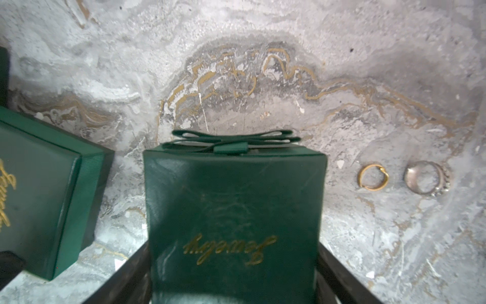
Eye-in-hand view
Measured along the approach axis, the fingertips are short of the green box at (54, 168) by 24 mm.
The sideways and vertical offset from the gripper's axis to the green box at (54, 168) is 109 mm to the left and 33 mm up.
